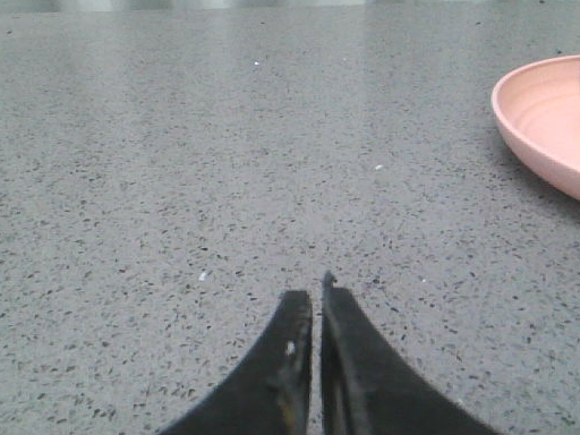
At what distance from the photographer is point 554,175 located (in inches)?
9.58

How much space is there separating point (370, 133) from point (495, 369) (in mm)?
185

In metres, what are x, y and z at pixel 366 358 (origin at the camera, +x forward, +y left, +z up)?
(0.083, -0.011, -0.021)

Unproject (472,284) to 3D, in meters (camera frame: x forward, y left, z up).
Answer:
(0.216, -0.071, -0.026)

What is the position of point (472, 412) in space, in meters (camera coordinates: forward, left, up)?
(0.169, -0.055, -0.059)

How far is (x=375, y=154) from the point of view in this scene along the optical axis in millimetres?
312

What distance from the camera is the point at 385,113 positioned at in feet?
1.183

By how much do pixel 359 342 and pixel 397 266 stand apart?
14.3cm

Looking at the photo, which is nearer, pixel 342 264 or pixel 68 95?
pixel 342 264

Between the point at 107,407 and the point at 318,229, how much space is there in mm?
114

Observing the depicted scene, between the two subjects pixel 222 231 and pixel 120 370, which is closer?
pixel 120 370

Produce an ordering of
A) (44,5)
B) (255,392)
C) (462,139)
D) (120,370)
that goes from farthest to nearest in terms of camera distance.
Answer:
(44,5)
(462,139)
(120,370)
(255,392)

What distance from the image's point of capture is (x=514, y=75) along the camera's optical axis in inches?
12.73

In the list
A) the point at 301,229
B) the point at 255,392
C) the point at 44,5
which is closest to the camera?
the point at 255,392

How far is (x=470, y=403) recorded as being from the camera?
172 millimetres

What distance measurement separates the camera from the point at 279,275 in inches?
8.93

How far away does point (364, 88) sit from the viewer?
0.400 m

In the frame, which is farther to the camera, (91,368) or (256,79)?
(256,79)

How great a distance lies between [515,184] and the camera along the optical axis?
277 millimetres

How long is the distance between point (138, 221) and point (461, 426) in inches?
8.72

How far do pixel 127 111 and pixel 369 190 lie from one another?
0.189m

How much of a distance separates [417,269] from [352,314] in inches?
5.23

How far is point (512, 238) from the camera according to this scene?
24.0 cm
